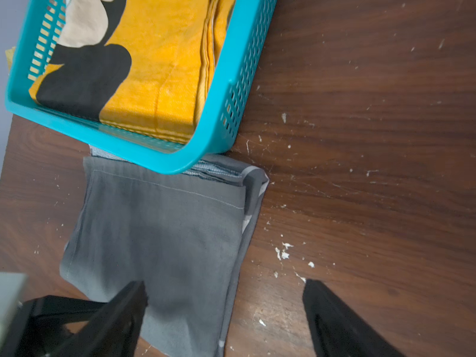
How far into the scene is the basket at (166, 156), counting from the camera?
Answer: That's 5.4 inches.
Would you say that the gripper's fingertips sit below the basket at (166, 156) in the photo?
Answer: Yes.
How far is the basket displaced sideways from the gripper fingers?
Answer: 1.2 inches to the left to line up with the basket.
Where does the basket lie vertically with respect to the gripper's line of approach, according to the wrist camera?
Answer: Go 1.5 inches up.
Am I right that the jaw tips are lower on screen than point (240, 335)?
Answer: No.
